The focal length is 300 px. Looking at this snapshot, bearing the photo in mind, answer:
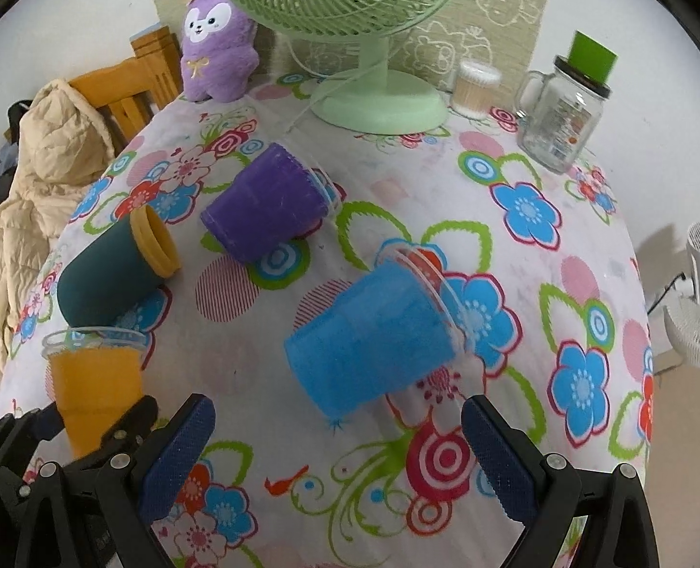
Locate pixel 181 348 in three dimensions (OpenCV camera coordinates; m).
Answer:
(-0.120, 0.044, 0.185)

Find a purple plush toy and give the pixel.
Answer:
(216, 44)

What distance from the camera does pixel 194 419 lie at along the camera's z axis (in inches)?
3.39

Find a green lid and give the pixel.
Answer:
[592, 58]

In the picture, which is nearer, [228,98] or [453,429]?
[453,429]

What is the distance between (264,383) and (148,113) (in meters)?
0.66

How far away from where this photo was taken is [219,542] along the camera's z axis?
0.12 m

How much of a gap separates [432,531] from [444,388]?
9.5cm

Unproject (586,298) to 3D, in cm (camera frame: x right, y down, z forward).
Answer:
(21.5, 0.7, 20.8)

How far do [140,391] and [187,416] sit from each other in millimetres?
89

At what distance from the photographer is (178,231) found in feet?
0.77

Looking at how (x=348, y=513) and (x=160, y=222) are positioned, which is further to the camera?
(x=160, y=222)

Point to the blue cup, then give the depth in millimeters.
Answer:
[369,337], 131 millimeters

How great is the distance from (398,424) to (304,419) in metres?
0.06

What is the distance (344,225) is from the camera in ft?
0.77

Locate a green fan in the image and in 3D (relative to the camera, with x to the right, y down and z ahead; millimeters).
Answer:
[378, 102], at (35, -212, 300)

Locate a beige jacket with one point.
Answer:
(39, 175)

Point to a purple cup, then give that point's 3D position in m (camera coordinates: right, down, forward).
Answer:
[267, 209], at (-0.051, -0.048, 0.178)

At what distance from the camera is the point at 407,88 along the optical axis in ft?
1.04

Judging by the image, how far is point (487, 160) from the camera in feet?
0.93

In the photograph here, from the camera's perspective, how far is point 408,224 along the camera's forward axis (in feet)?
0.77

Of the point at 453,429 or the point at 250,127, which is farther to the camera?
the point at 250,127

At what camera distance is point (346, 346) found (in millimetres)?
133
